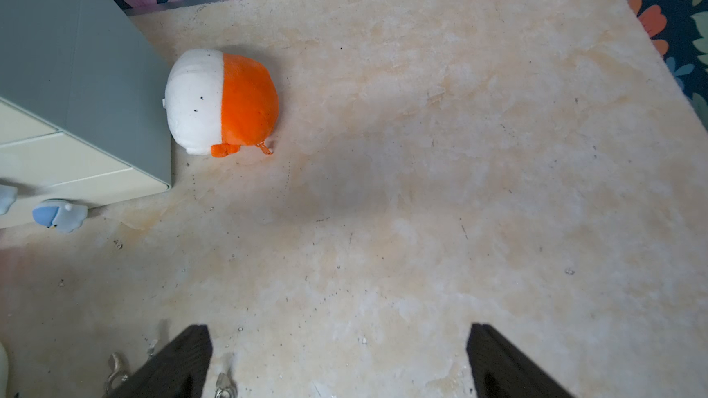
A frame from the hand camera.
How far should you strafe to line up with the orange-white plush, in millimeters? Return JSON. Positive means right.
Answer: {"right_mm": -88}
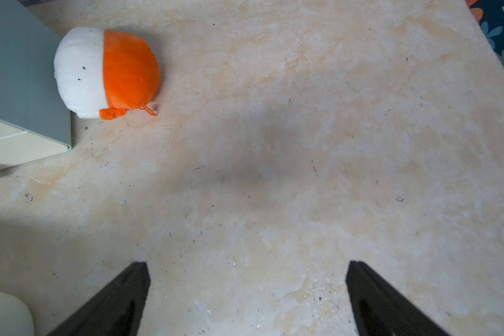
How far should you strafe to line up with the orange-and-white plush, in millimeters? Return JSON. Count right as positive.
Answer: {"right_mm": -127}
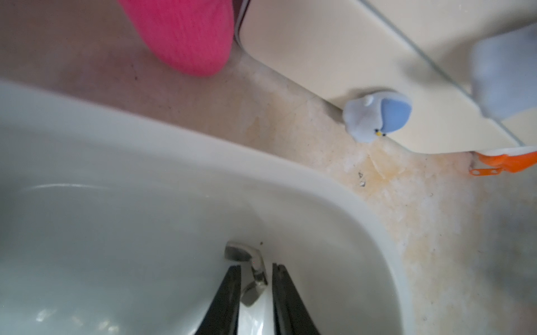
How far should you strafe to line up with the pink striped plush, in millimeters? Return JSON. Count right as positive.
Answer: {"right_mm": -26}
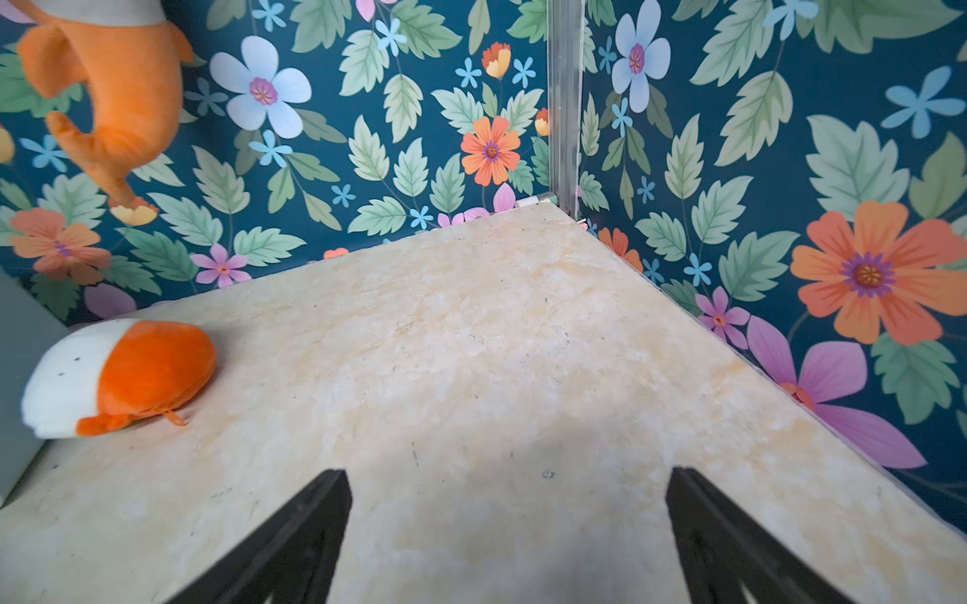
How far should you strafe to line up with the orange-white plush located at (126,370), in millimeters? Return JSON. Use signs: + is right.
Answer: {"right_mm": -263}
